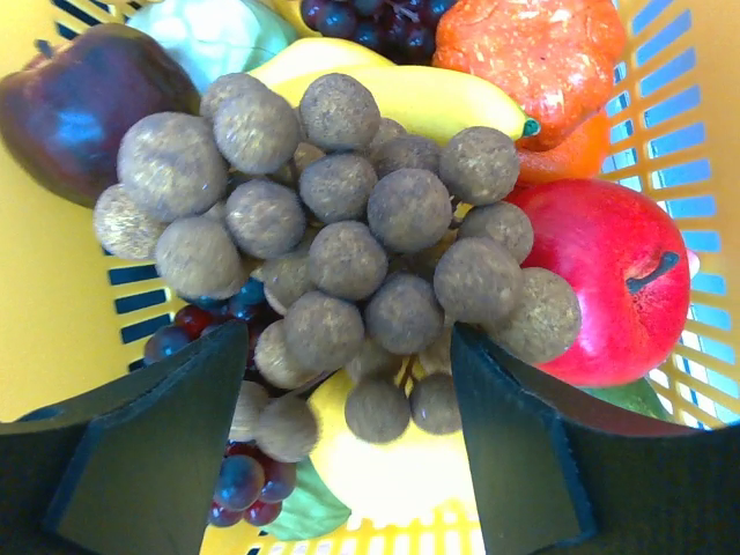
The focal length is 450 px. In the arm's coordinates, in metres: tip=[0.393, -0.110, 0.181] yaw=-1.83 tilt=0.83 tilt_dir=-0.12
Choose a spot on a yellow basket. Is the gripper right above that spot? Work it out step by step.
Yellow basket: pixel (81, 309)
Spot straight below the gripper: (347, 333)
Gap right in the picture ≈ -0.130 m
Gap up in the picture ≈ 0.001 m
Picture right, in the arm's axes = (cos(yaw), sin(yaw)) = (cos(-1.83), sin(-1.83)) = (-0.256, -0.967)
Picture up, in the arm's axes = (-sin(yaw), cos(yaw)) = (0.967, -0.256)
Move = gap right × picture right + gap up × picture up = -0.130 × (-0.256, -0.967) + 0.001 × (0.967, -0.256) = (0.034, 0.125) m
New position = tip + move = (0.393, -0.110) + (0.034, 0.125) = (0.427, 0.015) m
Distance to move = √(0.034² + 0.125²) = 0.130 m
Lined up (within 0.02 m)? 0.130 ≥ 0.02, so no
